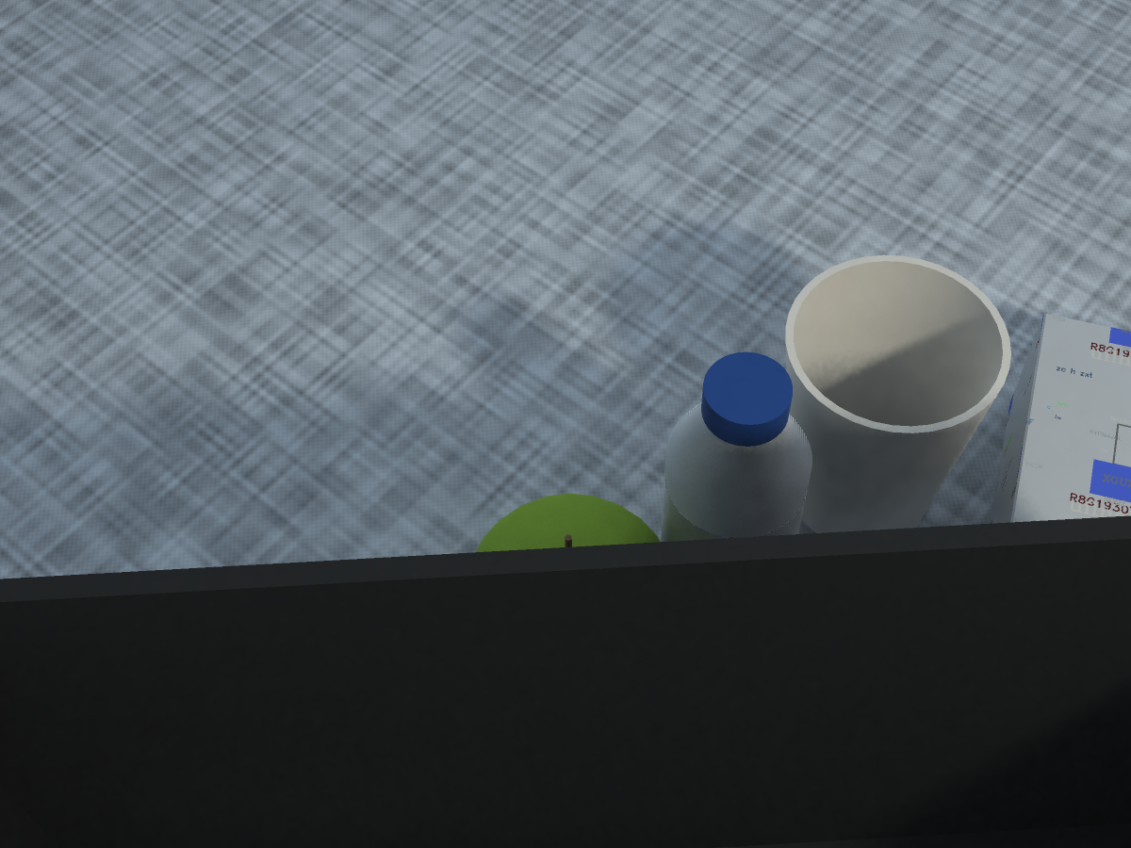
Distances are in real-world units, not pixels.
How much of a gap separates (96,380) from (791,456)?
334 mm

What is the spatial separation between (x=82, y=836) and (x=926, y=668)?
0.941 ft

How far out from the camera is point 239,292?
2.345 ft

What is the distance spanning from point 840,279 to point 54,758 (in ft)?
1.07

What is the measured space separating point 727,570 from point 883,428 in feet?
0.57

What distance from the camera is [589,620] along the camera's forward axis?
401 millimetres

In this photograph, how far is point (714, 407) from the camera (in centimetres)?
50.5

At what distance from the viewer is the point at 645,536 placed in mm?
563

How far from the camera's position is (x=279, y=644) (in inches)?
15.88

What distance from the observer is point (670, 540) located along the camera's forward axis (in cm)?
57.1

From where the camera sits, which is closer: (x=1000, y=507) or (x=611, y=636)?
(x=611, y=636)

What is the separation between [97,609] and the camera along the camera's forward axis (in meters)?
0.38

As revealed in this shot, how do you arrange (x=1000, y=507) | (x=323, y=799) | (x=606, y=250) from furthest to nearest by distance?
(x=606, y=250), (x=1000, y=507), (x=323, y=799)

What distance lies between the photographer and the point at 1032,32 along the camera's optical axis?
802 mm

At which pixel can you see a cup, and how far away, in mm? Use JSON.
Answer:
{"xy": [892, 373], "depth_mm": 625}

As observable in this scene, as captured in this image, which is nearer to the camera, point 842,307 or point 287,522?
point 842,307

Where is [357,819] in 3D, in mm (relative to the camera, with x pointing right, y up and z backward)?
(-70, -134, -515)

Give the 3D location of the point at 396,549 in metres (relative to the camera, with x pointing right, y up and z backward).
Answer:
(-0.071, -0.053, -0.635)
